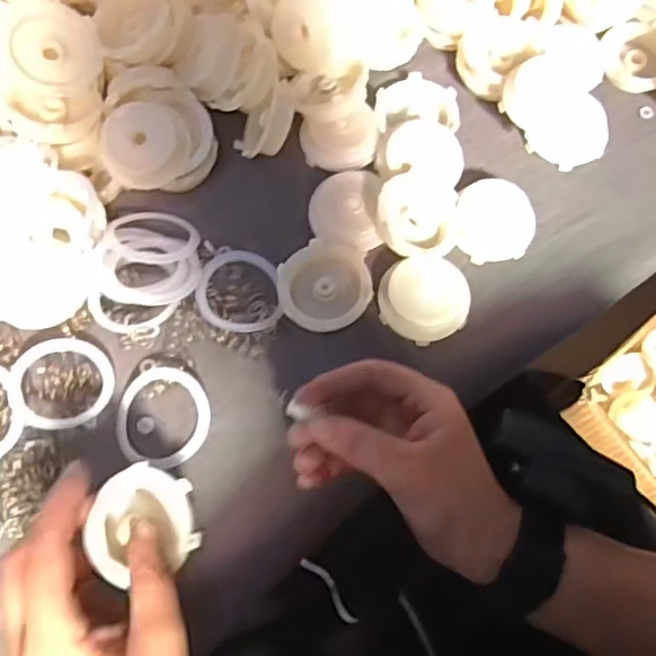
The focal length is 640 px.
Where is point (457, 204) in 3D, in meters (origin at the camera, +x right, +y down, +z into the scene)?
(0.080, -0.077, 0.390)

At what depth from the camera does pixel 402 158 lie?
0.395 m

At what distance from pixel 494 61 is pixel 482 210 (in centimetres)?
11.1

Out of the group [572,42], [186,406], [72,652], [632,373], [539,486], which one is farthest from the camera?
[632,373]

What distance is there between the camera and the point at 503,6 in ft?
1.401

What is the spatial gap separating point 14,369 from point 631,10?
45.4 centimetres

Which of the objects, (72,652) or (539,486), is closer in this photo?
(72,652)

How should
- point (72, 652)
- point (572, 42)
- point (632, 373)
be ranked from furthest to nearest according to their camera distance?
point (632, 373)
point (572, 42)
point (72, 652)

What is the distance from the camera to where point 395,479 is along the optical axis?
29.2 cm

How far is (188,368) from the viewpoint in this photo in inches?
14.91

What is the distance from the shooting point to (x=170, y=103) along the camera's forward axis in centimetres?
40.4

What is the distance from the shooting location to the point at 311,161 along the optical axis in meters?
0.420

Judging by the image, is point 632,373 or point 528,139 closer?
point 528,139

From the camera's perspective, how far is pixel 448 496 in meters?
0.290

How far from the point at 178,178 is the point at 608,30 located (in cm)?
31.0

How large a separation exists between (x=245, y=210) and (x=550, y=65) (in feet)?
0.728

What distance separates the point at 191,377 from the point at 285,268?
8.2 centimetres

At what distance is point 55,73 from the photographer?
39.7 centimetres

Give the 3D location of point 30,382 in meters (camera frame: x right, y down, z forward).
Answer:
(-0.167, 0.030, 0.381)

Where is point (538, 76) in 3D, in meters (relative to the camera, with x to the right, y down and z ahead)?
(0.137, -0.164, 0.402)

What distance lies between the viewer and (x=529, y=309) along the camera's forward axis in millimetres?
389

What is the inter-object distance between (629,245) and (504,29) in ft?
0.548

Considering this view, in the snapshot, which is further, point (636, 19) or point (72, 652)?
point (636, 19)
